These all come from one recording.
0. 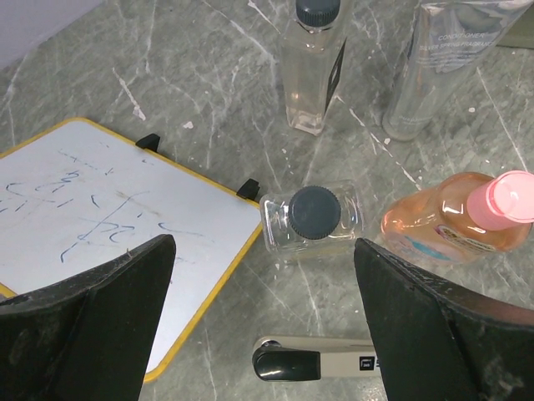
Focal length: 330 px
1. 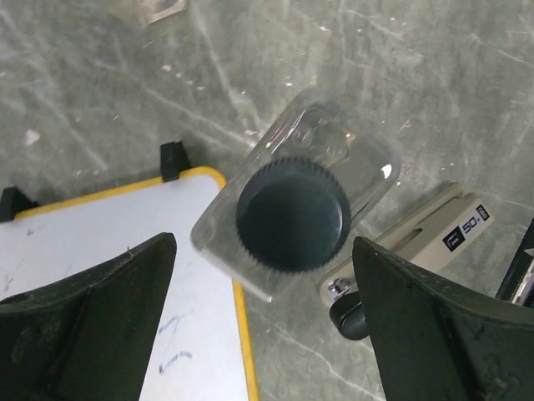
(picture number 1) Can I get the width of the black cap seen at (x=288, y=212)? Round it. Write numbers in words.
three centimetres

